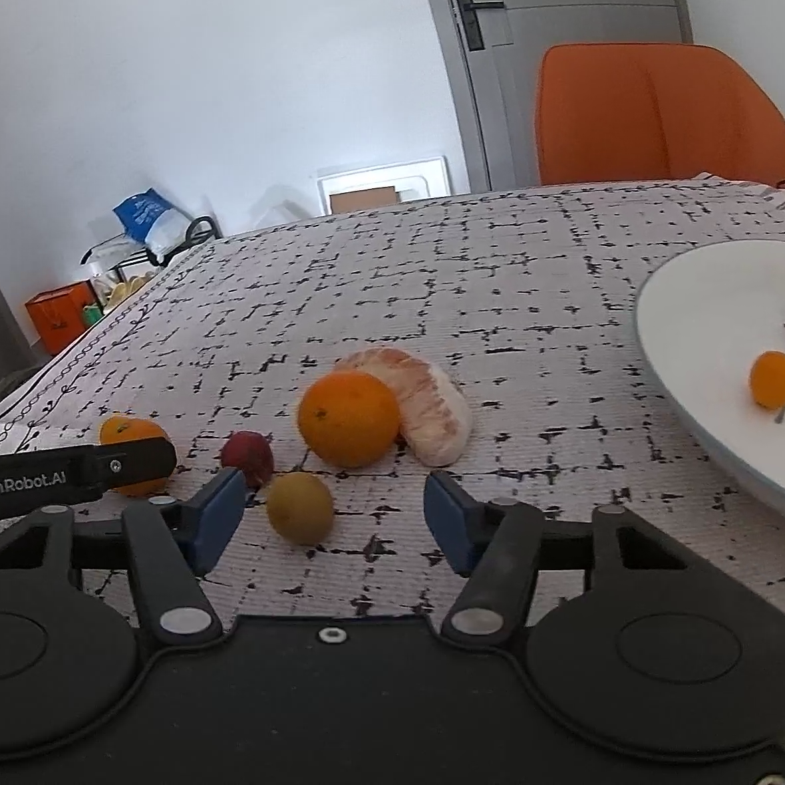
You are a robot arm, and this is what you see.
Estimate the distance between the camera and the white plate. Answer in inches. approx. 7.8 in
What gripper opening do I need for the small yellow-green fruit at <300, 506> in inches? approx. 1.0 in
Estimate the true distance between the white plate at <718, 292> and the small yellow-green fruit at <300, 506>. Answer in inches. approx. 9.1 in
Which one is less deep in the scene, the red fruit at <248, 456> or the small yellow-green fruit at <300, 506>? the small yellow-green fruit
